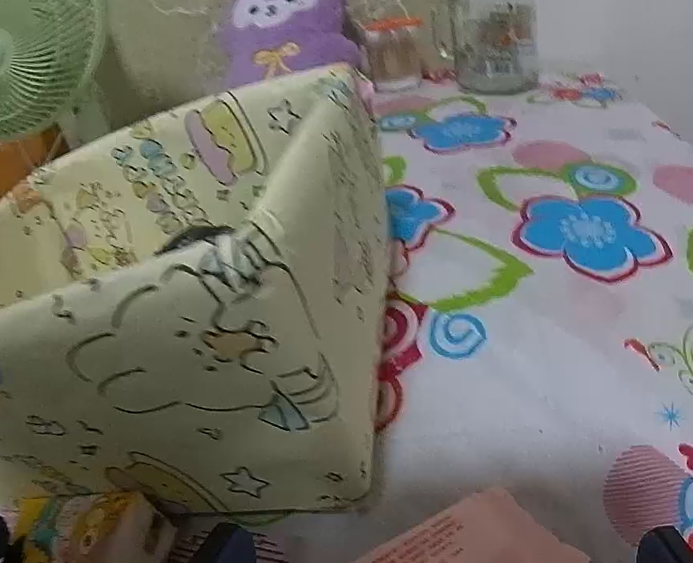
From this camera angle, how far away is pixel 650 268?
0.650ft

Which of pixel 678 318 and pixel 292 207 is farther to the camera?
pixel 678 318

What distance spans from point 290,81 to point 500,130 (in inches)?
8.25

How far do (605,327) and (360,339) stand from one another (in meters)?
0.102

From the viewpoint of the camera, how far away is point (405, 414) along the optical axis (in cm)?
16.6

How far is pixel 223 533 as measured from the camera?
0.322ft

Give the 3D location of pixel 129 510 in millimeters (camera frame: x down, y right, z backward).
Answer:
(64, -70, -130)

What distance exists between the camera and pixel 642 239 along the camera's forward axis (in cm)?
21.7

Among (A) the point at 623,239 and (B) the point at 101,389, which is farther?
(A) the point at 623,239

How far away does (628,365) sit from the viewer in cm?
15.8

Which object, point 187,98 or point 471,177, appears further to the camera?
point 187,98

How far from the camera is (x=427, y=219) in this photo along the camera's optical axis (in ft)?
0.880

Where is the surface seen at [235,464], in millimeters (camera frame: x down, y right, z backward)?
(48, -31, -126)

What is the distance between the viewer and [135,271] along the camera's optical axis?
90 millimetres

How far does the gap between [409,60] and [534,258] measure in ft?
1.191

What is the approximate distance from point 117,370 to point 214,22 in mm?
581

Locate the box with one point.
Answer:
(153, 357)

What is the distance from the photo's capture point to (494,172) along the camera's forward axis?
0.988ft
